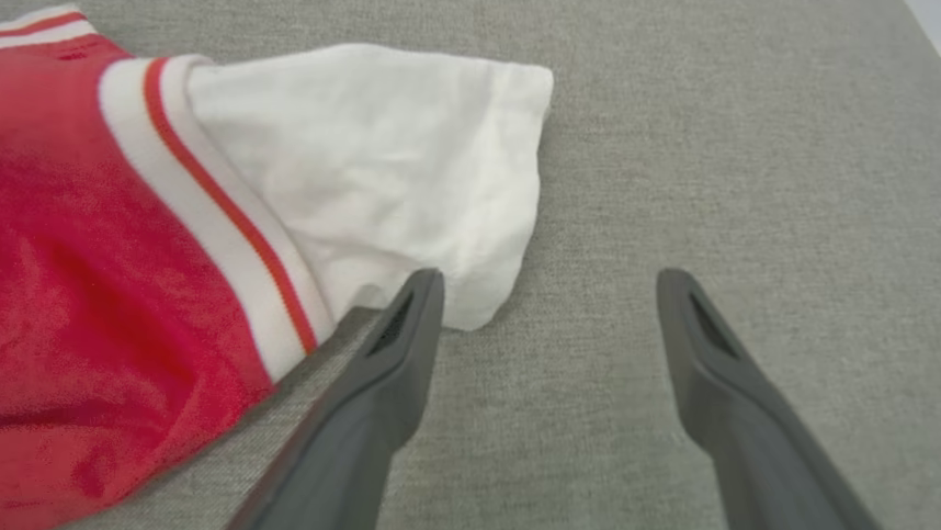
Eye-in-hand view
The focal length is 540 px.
Operator: If you measured straight from the garment at [88, 295] to the white sleeve at [375, 136] with a ruler, what would you get? Report lengths in centimeters.
Robot: 7.3
Operator: The white sleeve at [375, 136] — how wide is it in reality? Report lengths in centimeters.
Robot: 7.3
Operator: From this vantage point, how far off is the white sleeve at [375, 136]? Report lengths in centimeters.
Robot: 13.0
